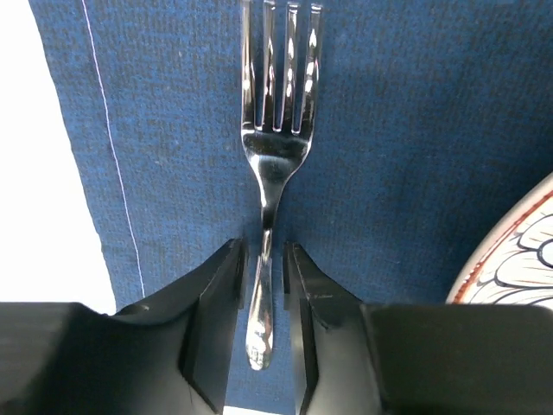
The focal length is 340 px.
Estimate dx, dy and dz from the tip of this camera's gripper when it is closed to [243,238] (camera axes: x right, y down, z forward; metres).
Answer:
(-0.009, -0.004, 0.005)

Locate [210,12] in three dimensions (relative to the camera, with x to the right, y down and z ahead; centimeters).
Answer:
(-2.2, -6.4, 11.0)

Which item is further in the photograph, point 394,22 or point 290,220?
point 290,220

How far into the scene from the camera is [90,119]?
13.8cm

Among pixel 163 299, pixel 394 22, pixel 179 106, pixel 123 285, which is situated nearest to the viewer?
pixel 163 299

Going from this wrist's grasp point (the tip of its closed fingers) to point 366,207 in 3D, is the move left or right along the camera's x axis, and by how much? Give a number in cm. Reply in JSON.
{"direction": "right", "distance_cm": 4.3}

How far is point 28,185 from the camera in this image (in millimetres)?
162

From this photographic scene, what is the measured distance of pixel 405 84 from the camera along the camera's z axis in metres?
0.11

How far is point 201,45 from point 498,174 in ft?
0.38

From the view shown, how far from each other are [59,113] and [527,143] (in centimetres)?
17.8

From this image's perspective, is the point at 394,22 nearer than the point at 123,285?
Yes

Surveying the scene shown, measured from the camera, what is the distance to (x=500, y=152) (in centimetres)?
11.9

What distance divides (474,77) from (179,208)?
125mm

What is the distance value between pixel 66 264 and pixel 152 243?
6.1cm

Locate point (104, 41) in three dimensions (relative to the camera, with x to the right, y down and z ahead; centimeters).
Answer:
(-6.1, -6.1, 12.0)

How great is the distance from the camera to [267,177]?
134 mm

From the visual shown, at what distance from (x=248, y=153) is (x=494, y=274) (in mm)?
106

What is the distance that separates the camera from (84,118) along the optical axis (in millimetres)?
138

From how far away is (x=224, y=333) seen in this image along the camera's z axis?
0.362ft

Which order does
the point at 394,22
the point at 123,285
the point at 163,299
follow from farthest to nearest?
the point at 123,285 > the point at 394,22 > the point at 163,299

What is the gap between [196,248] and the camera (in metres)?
0.17

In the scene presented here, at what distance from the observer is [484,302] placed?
0.453ft

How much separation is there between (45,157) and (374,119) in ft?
0.47

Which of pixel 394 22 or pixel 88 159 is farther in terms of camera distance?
pixel 88 159

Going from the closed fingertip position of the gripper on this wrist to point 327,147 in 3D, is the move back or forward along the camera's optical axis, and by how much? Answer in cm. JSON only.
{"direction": "back", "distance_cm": 2.2}

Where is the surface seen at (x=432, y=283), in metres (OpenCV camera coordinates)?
(0.071, 0.033, 0.154)

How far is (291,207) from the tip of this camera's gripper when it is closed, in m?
0.02
